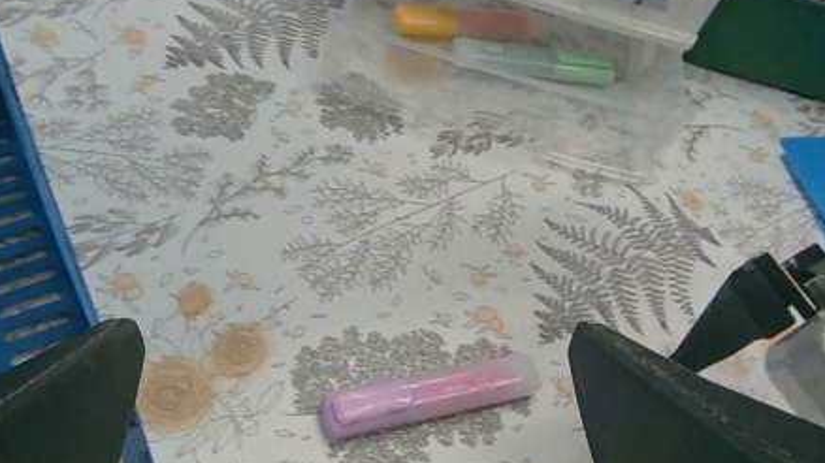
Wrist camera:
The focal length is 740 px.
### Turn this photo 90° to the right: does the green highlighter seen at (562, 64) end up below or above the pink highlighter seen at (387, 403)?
below

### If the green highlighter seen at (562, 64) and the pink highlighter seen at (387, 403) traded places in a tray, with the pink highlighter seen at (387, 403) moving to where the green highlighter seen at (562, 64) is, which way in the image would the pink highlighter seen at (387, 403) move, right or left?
right

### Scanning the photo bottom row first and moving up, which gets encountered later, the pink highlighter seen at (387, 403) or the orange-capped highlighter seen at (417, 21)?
the orange-capped highlighter

